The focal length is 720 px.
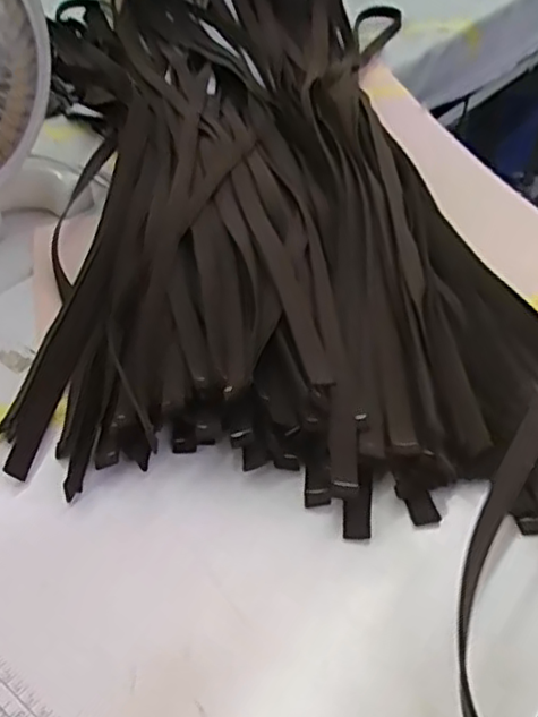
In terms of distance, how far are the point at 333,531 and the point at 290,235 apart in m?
0.25

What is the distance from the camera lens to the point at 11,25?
2.165 ft

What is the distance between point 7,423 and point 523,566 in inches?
13.17

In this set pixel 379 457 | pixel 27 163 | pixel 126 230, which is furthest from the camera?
pixel 27 163

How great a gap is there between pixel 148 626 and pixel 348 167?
452mm

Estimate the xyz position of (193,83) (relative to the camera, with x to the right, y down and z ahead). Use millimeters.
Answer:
(-91, -314, 888)

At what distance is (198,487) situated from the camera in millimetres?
445

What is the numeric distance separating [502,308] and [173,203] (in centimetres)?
28.0

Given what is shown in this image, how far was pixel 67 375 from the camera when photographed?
517 millimetres

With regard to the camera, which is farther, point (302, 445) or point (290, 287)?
point (290, 287)

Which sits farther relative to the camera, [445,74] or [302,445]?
[445,74]

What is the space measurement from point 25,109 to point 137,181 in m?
0.12

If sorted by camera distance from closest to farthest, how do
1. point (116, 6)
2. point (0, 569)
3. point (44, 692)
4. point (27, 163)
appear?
point (44, 692) < point (0, 569) < point (27, 163) < point (116, 6)

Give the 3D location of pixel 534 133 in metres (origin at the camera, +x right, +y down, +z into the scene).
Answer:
(0.756, -0.635, 2.314)

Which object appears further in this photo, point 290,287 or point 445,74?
point 445,74

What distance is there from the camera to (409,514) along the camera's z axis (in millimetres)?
425

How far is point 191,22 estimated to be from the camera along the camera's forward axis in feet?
3.45

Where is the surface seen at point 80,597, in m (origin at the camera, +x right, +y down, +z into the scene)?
(-0.103, 0.131, 0.376)

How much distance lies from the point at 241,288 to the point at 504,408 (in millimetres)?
188

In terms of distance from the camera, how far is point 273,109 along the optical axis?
82.3cm

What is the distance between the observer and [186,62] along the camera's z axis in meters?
0.94

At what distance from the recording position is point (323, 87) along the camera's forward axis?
0.83 m

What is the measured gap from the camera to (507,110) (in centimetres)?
222.6
